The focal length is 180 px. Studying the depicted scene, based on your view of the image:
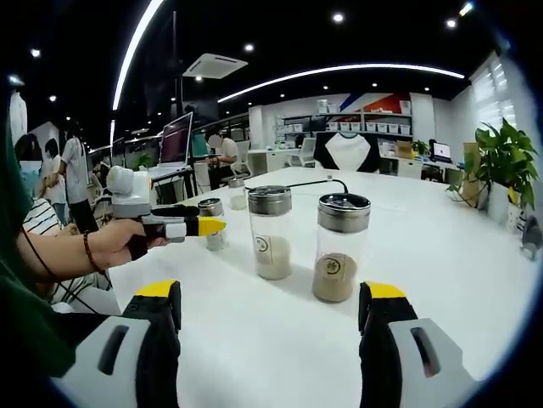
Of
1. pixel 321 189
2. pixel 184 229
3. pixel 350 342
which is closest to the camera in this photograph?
pixel 350 342

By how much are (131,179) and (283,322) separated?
262 millimetres

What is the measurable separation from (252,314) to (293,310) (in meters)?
0.05

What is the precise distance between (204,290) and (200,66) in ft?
11.23

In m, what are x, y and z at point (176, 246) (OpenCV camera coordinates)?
(-0.193, 0.088, 0.330)

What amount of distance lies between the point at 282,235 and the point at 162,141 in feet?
3.20

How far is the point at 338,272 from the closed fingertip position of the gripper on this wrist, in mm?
72

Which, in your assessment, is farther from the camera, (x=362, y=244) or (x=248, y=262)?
(x=248, y=262)

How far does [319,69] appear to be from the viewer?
2.91 meters

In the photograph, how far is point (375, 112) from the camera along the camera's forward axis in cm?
378.3

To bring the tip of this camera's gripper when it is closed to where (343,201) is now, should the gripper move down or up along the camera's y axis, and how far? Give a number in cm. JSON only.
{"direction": "up", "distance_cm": 5.8}

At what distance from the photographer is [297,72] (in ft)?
10.54

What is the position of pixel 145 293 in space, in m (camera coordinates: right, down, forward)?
(-0.074, 0.053, 0.078)

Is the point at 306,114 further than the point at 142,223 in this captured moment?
Yes

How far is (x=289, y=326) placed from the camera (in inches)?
6.20

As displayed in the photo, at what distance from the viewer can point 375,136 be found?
100.9cm

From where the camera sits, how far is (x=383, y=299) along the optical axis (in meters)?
0.07

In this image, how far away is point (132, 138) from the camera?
4.29 metres

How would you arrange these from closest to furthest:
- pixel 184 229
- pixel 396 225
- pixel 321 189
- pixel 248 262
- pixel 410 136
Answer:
pixel 184 229, pixel 248 262, pixel 396 225, pixel 321 189, pixel 410 136

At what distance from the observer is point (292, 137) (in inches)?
228.00

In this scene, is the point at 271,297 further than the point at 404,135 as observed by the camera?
No

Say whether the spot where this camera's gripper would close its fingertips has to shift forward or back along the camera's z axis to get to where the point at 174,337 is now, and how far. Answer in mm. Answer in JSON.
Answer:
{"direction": "back", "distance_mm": 65}

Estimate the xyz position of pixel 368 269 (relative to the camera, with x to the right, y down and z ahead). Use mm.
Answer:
(148, 99, 225)

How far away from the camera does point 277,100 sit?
559.5cm

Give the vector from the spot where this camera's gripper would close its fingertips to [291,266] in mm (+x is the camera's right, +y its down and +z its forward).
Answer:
(22, 40, 131)

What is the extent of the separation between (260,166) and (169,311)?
12.703 feet

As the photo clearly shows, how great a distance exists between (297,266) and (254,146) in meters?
6.55
